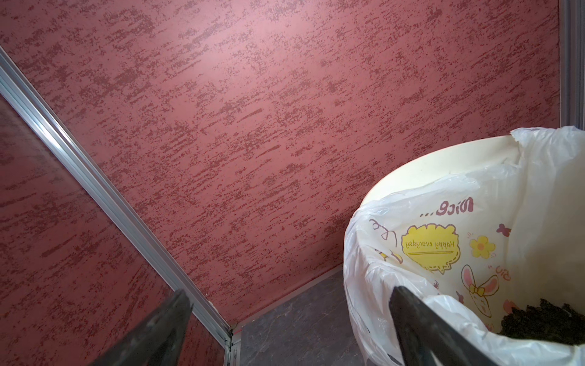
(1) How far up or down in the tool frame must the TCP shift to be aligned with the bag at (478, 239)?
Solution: 131mm down
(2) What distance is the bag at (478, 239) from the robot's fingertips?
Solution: 370mm
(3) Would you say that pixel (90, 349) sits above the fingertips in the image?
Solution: no
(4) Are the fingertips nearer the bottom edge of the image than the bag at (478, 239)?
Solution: yes
